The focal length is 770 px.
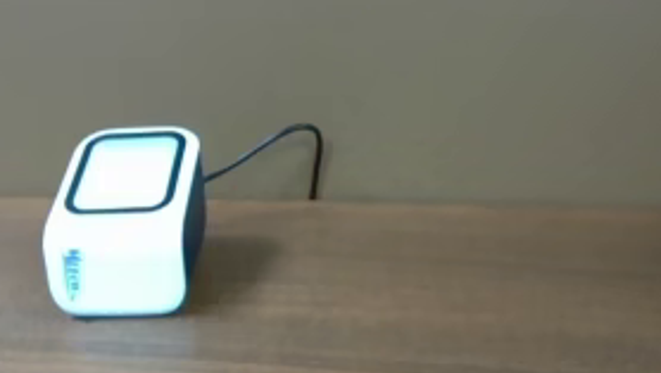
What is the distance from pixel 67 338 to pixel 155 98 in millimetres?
231

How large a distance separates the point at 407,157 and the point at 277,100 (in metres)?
0.112

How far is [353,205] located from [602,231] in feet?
0.633

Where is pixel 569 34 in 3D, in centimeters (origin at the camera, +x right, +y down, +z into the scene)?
(16.9, -10.7, 55.9)

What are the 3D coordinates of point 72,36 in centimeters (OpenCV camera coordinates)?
(-20.5, -11.8, 62.1)

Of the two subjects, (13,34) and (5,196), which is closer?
(13,34)

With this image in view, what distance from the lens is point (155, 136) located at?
0.539 metres

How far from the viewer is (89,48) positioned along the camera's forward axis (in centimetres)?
62.2

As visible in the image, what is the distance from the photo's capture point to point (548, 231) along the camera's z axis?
0.564 metres

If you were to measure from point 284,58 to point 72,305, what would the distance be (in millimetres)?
245

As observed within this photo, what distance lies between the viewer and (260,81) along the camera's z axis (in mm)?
610

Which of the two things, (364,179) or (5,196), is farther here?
(5,196)

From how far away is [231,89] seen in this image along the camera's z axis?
617 millimetres

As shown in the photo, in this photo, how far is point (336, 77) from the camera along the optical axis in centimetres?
59.9

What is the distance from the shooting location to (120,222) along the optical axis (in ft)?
1.554

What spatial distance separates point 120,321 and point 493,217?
0.947 ft

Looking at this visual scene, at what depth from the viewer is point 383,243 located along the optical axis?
22.14 inches

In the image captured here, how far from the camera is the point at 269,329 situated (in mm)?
464

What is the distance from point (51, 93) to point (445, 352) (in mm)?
402

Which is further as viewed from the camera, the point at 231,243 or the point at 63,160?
the point at 63,160

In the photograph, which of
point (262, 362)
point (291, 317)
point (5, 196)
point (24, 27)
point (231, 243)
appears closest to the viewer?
point (262, 362)

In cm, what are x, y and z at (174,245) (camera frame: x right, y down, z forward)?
(-9.5, 3.7, 46.9)

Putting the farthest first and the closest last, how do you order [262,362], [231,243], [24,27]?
[24,27] > [231,243] > [262,362]
